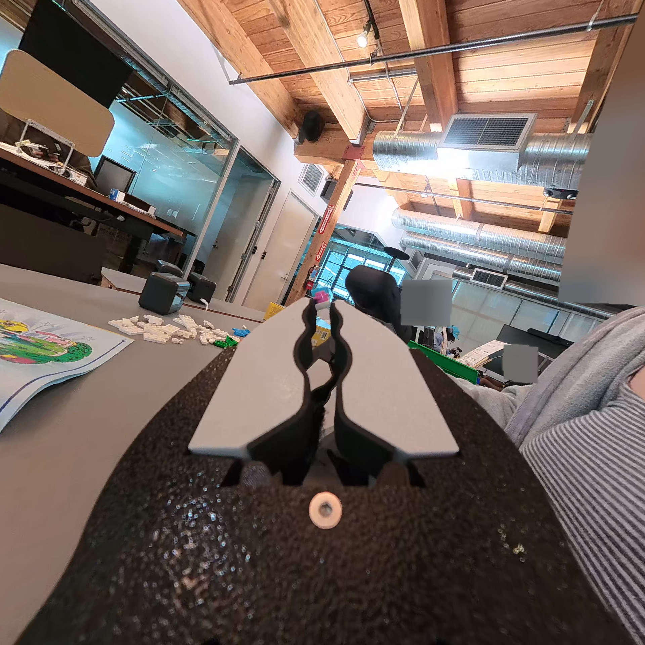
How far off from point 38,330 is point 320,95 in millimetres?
4791

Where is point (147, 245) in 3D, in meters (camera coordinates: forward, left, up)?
(3.979, 2.571, 1.139)

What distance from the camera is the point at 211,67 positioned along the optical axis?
10.786ft

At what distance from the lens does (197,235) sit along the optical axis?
3958 mm

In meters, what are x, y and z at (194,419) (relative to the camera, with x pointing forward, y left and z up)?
(0.070, 0.033, -0.025)

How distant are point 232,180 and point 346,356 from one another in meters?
5.289

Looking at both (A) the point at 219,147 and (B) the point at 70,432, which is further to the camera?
(A) the point at 219,147

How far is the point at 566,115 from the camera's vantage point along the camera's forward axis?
8.677ft

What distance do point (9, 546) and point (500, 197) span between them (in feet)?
18.058

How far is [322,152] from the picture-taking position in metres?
4.312

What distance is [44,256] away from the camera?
18.22 inches

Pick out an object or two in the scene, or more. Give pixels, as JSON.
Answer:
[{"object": "green plate", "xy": [443, 363]}]

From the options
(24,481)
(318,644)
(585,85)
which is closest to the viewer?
(318,644)

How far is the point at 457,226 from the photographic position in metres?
4.712

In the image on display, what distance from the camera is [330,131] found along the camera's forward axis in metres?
4.284

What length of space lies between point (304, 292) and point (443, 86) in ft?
9.268

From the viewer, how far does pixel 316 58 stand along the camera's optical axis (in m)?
2.865

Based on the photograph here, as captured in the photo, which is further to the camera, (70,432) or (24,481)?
(70,432)
